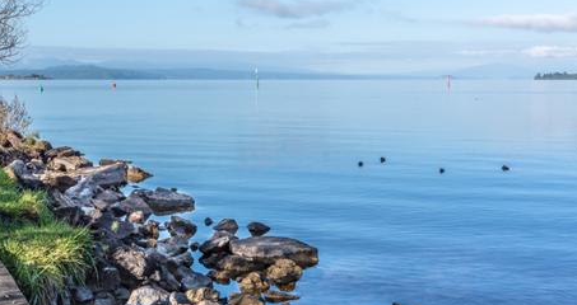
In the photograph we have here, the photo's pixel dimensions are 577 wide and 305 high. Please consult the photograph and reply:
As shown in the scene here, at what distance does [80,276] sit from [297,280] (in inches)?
238

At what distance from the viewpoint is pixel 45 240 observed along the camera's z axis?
11.9 metres

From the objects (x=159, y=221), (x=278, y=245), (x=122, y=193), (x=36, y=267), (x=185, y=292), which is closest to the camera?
(x=36, y=267)

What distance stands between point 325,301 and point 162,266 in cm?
319

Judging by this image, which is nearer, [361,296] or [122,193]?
[361,296]

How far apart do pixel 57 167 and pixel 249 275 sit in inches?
594

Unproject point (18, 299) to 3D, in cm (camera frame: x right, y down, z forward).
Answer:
(-300, 163, 876)

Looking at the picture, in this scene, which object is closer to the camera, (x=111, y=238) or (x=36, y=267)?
(x=36, y=267)

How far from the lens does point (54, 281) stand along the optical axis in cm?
1075

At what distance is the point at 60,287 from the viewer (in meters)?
10.9

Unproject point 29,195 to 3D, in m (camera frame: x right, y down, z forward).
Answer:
(-5.09, 0.84, 15.53)

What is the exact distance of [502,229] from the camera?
23287 mm

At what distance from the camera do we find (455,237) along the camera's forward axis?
22.0 meters

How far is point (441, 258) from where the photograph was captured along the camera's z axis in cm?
1935

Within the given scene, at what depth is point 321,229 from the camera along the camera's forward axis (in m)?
22.8

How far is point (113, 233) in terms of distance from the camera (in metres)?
16.7

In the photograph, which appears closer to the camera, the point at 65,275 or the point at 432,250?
the point at 65,275

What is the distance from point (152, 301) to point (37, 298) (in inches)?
87.7

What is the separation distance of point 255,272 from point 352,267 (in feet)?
8.42

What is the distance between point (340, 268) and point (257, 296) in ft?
9.96

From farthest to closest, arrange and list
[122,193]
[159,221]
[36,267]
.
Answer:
[122,193] > [159,221] > [36,267]

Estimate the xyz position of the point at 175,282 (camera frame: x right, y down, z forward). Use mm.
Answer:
(-2071, 2384, 14494)

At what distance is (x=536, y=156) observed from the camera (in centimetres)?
4377
